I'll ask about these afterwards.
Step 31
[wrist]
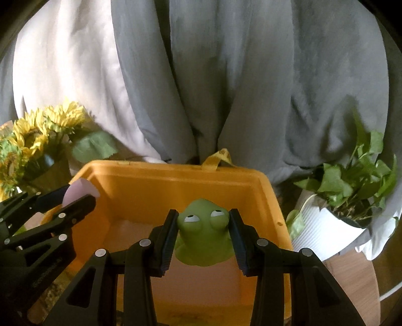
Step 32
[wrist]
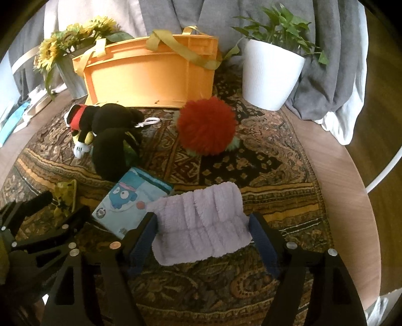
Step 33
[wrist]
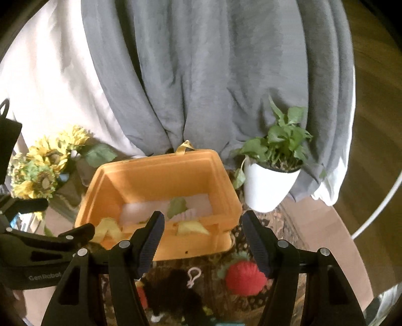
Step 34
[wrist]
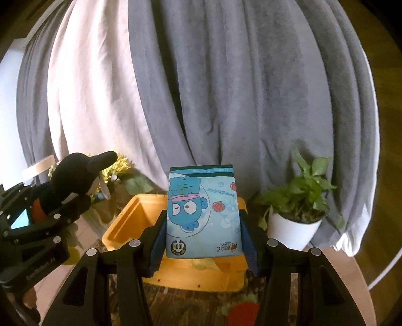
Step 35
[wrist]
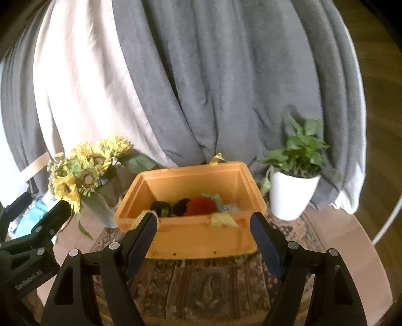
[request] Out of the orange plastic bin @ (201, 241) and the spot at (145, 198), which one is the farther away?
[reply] spot at (145, 198)
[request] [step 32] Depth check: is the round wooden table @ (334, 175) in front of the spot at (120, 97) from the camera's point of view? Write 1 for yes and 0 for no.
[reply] 1
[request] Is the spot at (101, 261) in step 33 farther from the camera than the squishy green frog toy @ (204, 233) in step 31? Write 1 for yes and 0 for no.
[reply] 0
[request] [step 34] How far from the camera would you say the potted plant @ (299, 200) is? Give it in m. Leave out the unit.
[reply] 0.303
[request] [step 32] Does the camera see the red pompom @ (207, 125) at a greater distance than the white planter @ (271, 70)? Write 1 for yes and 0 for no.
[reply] 0
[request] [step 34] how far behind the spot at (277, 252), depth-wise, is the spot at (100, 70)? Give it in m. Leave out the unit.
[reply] 0.251
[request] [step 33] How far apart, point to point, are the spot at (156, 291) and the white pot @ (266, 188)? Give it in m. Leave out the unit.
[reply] 0.305
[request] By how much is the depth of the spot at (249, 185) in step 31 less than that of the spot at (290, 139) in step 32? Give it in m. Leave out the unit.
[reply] 0.040
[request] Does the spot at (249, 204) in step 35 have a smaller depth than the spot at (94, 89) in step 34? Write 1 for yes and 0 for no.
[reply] 1
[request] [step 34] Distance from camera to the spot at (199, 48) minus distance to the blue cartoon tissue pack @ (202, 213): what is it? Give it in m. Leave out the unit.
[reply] 0.195
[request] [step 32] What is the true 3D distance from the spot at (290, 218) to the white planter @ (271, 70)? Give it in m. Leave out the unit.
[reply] 0.274
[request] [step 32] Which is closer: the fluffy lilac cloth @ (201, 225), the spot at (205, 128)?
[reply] fluffy lilac cloth @ (201, 225)
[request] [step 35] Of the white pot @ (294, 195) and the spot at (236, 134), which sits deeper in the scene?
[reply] spot at (236, 134)
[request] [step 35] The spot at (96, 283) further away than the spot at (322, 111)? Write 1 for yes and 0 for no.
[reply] 0
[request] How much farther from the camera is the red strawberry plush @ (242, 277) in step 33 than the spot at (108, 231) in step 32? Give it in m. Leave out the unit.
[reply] 0.084
